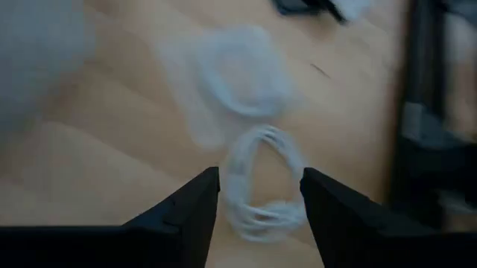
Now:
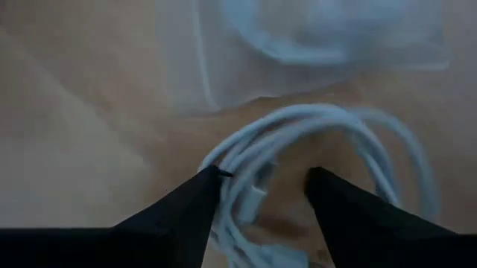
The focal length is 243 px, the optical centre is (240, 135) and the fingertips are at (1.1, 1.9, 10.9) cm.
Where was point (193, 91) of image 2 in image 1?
[207, 136]
